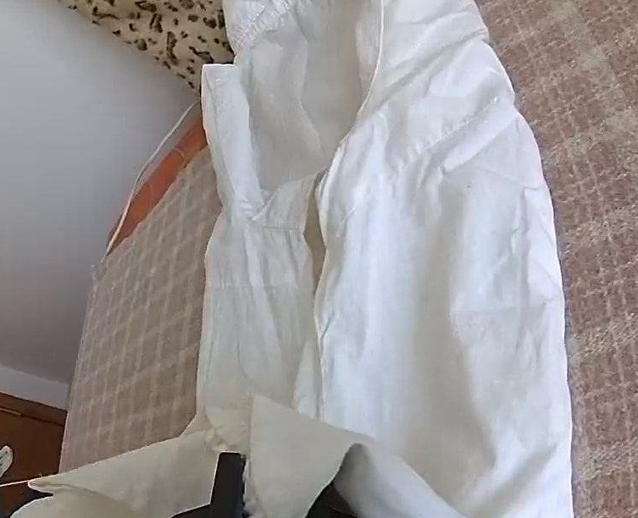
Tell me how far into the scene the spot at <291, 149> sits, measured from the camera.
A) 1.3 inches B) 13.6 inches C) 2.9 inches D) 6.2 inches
B
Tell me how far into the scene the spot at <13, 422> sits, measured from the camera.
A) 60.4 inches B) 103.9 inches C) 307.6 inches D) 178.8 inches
A
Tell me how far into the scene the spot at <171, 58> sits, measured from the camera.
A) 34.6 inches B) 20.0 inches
B
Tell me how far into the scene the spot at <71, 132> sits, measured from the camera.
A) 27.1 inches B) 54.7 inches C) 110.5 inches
A
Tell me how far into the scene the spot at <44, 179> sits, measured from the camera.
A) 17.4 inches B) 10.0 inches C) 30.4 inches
C
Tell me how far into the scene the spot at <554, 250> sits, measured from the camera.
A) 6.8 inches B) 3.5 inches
A
